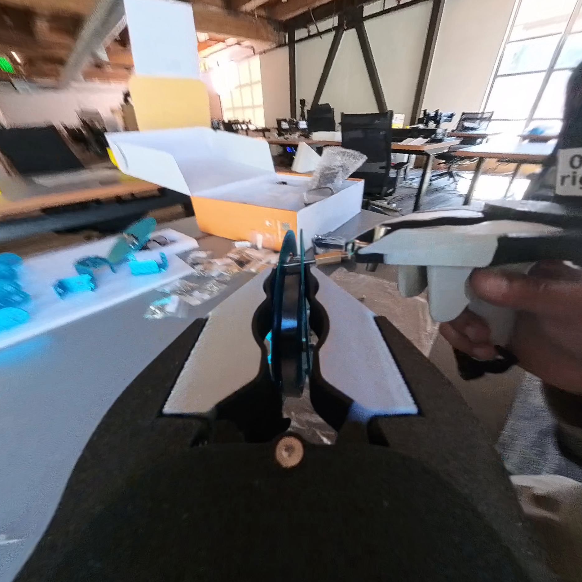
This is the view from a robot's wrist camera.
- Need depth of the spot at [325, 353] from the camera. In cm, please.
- 7.9 centimeters from the camera.
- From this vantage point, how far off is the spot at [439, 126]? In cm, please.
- Looks like 357.8 centimeters.
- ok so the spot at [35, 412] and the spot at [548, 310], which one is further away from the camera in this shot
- The spot at [35, 412], it's more distant.
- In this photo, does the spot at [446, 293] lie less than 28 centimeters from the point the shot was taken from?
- Yes.
